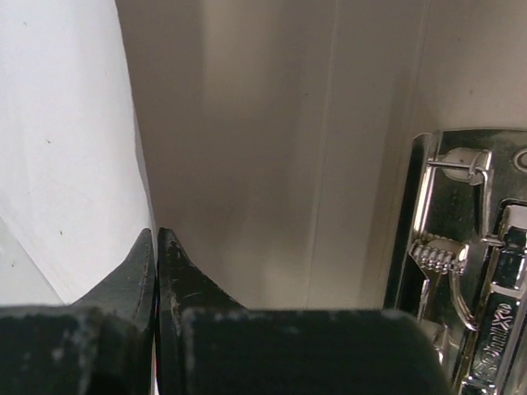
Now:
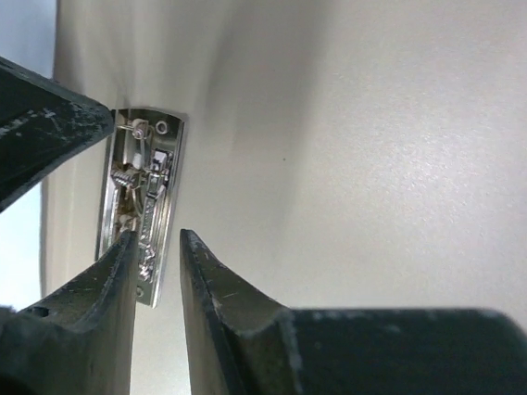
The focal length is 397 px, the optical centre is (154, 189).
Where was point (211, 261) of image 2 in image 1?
on the gripper
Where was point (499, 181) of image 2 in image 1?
out of view
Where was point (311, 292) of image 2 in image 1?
hidden
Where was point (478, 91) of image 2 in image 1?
out of view
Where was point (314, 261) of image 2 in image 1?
hidden
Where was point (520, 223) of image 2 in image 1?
out of view
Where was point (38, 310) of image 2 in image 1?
on the gripper
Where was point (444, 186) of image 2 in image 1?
out of view
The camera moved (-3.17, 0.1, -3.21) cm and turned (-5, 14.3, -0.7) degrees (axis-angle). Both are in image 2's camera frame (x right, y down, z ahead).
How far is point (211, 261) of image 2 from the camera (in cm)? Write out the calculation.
Match in image 1: it moves with the camera, so can't triangulate
Depth ≈ 10.7 cm
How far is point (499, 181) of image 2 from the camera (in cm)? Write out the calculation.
Match in image 1: out of view, so can't triangulate
Depth ≈ 12.8 cm
